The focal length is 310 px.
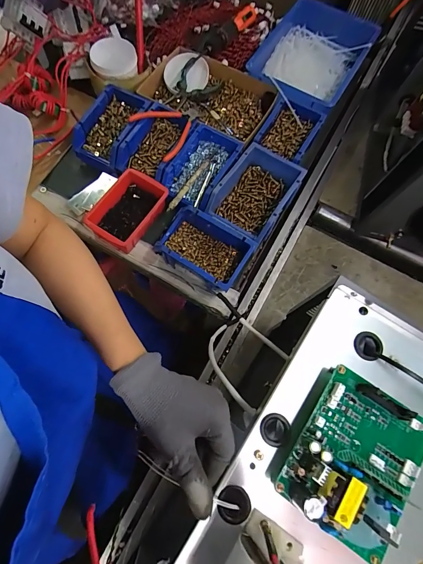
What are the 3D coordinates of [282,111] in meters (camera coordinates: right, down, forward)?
(0.145, -0.357, 0.656)

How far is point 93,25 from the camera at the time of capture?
2.227 feet

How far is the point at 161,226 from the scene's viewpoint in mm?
614

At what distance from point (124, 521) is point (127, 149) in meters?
0.650

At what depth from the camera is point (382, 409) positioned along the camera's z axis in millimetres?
304

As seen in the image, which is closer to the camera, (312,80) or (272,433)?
(272,433)

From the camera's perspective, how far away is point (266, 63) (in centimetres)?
71.4

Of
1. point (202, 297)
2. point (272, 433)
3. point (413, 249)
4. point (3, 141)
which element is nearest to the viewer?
point (3, 141)

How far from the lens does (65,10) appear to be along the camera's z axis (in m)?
0.645

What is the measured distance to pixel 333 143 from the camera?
746mm

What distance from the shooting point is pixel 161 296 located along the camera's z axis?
32.24 inches

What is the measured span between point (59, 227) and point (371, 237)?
1.964ft

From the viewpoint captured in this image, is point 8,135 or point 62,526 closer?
point 8,135

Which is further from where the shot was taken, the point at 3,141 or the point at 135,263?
the point at 135,263

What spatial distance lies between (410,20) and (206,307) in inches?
31.46

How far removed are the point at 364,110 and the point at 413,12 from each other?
199 mm

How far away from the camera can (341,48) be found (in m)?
0.753

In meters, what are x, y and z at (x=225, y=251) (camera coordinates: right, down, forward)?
(0.023, -0.057, 0.579)

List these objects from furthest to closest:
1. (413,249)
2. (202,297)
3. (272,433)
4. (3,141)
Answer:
1. (413,249)
2. (202,297)
3. (272,433)
4. (3,141)

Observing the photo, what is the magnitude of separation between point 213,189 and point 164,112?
8.07 inches

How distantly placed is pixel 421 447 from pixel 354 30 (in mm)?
856

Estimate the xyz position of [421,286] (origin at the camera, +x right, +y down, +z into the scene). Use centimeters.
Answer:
(41.1, 0.9, 64.2)

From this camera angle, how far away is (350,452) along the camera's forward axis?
0.950ft
